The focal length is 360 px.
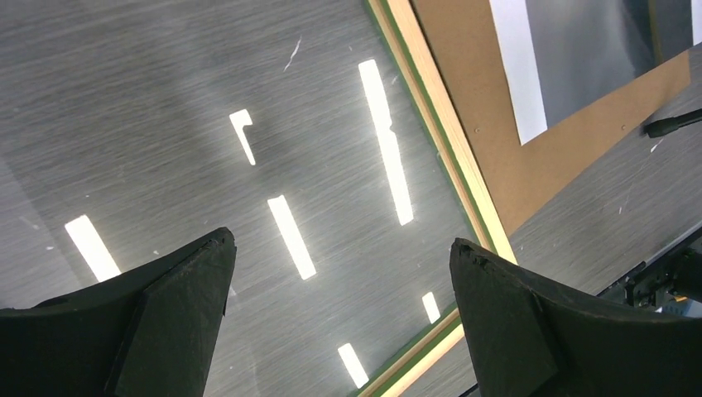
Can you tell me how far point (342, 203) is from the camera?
10.93 inches

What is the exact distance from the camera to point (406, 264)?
1.032 feet

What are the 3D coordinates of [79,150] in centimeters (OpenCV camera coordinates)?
(-15.7, -2.8, 20.4)

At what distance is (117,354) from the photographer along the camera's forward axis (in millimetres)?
73

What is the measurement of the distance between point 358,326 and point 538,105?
0.260 metres

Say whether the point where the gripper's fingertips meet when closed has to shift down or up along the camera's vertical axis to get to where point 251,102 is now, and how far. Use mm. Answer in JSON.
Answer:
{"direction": "up", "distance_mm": 82}

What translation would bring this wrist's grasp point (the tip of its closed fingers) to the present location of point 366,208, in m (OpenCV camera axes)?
(0.016, -0.011, 0.138)

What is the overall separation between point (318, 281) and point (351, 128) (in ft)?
0.401

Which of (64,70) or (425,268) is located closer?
(64,70)

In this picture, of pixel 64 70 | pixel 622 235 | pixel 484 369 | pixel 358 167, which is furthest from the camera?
pixel 622 235

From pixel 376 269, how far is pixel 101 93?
227 millimetres

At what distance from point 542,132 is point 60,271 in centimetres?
39.5

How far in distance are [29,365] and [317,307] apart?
0.797 ft

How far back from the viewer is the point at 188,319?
10.5 centimetres

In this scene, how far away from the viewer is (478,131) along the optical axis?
0.308 metres

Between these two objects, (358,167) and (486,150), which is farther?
(486,150)

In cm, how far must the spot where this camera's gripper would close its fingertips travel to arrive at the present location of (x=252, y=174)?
12.1

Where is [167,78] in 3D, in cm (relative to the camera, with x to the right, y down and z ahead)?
(-11.0, -7.2, 21.4)

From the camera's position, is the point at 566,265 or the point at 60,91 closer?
the point at 60,91

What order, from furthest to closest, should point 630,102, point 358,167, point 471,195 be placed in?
point 630,102 → point 471,195 → point 358,167

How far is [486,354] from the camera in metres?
0.112

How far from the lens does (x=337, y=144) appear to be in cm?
26.5

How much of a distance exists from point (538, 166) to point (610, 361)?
32.5 cm

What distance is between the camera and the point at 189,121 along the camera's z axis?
224 mm

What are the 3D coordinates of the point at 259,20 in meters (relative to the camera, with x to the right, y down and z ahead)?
(-0.058, -0.114, 0.226)

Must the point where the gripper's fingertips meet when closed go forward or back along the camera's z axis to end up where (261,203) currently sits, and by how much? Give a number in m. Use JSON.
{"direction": "forward", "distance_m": 0.104}

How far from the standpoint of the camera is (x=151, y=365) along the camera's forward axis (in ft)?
0.281
